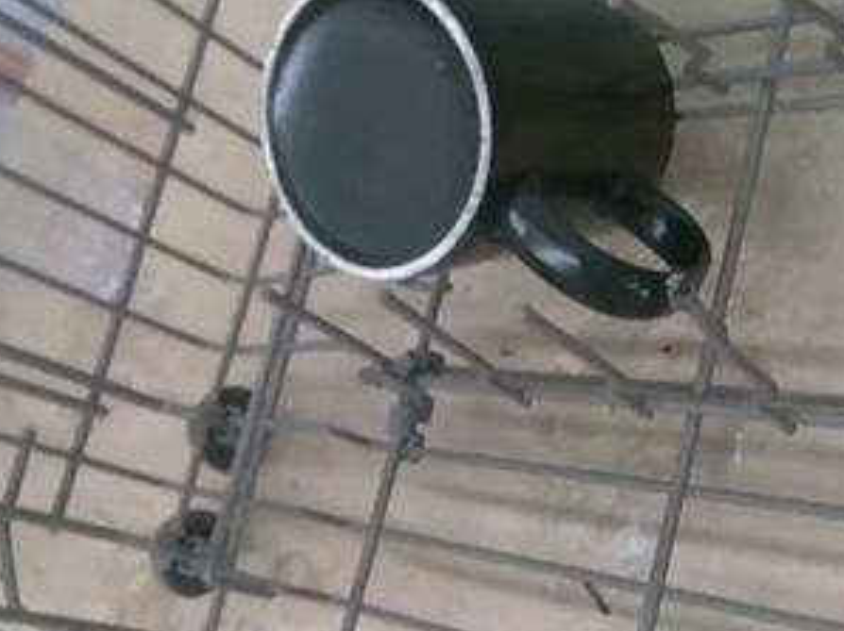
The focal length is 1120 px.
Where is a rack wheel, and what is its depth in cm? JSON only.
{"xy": [179, 547], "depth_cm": 43.1}
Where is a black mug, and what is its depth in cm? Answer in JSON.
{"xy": [446, 108], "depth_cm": 27.7}
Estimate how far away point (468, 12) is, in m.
0.271
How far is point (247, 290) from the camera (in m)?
0.447
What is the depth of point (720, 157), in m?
0.372
